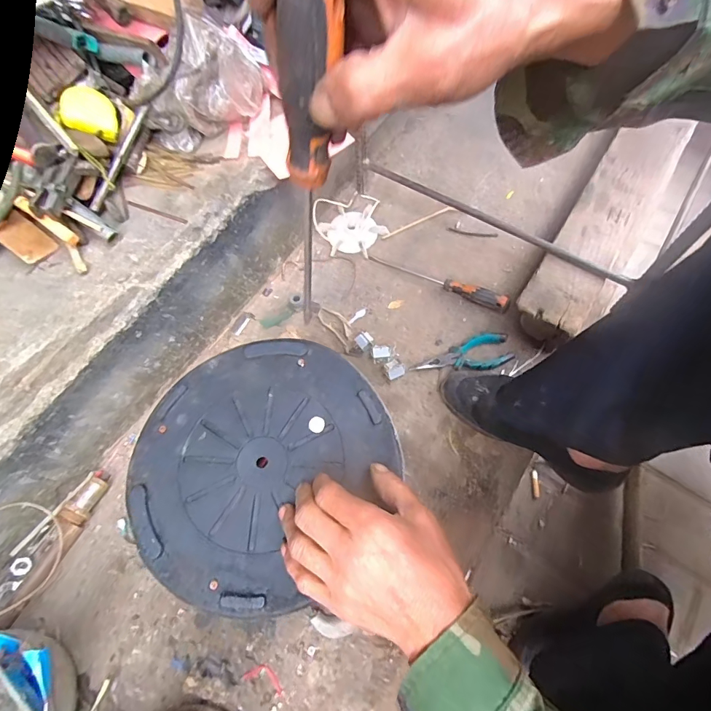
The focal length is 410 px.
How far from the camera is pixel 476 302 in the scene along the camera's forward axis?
68.2cm

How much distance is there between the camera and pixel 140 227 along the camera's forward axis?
0.568 m

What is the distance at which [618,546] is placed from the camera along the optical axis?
0.703 meters

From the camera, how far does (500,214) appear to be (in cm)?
80.1

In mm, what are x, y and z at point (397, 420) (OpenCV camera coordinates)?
(64, 99, 619)

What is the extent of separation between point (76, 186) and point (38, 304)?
17.0cm

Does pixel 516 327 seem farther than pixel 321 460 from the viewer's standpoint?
Yes

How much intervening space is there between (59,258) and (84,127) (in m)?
0.180

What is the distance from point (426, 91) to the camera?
0.182 meters

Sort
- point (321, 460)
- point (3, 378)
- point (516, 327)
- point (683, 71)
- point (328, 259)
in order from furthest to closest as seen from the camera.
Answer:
point (328, 259) → point (516, 327) → point (3, 378) → point (321, 460) → point (683, 71)

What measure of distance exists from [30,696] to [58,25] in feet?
2.716

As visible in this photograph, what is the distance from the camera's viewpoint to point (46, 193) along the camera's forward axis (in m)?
0.507

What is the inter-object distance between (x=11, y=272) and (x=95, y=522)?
36.2 centimetres

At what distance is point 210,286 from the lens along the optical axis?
24.31 inches

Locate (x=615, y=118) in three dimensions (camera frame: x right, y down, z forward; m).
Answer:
(0.171, -0.155, 0.267)

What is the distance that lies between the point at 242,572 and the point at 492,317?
52.5 cm

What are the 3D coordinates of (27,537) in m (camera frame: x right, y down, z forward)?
(-0.436, 0.242, 0.541)

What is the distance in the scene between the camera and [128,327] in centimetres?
51.9

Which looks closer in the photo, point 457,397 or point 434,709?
point 434,709

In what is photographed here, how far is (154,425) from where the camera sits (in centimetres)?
40.3

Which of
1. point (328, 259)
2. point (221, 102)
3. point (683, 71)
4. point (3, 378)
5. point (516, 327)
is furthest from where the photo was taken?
point (328, 259)
